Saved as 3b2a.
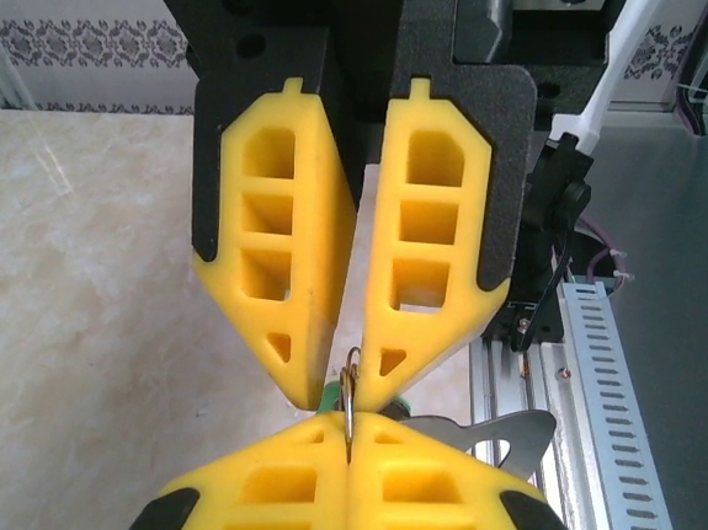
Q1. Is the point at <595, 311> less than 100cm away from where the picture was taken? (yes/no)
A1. Yes.

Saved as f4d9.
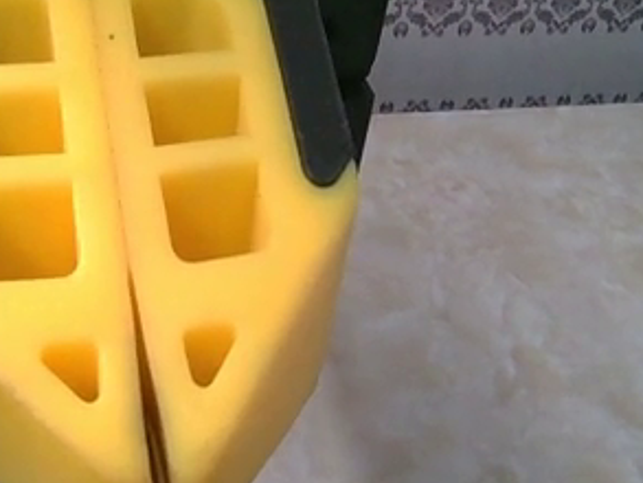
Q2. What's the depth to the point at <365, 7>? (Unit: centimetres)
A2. 14.3cm.

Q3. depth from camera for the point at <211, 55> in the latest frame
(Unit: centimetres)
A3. 9.3cm.

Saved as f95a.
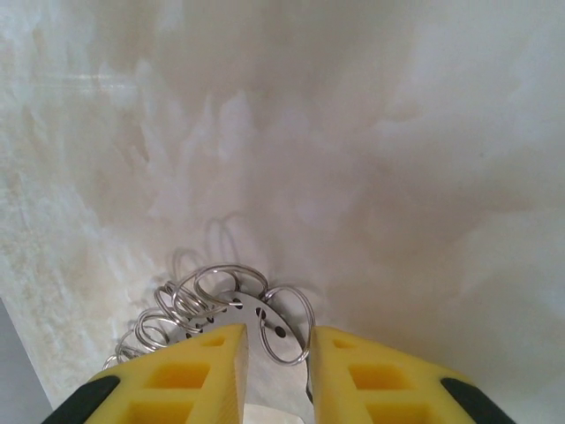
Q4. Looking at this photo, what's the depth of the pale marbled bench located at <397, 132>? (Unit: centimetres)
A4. 7.4cm.

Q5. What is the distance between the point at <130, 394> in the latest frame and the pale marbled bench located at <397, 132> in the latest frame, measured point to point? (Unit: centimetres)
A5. 7.2cm.

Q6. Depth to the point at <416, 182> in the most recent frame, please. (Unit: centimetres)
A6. 7.5cm.

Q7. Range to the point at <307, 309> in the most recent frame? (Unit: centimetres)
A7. 10.2cm.

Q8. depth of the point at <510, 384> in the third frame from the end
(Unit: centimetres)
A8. 40.1cm.

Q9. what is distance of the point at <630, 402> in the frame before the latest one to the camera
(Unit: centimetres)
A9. 52.0cm.

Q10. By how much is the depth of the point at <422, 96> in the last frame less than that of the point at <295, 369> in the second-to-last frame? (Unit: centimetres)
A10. 2.0cm.

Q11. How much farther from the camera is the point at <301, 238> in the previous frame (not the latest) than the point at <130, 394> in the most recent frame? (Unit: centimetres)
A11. 2.7cm.

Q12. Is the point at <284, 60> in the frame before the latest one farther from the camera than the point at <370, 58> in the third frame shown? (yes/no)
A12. Yes.

